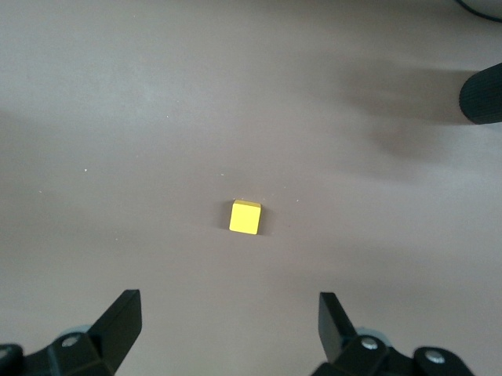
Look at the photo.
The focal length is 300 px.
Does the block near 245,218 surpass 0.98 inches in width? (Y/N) Y.
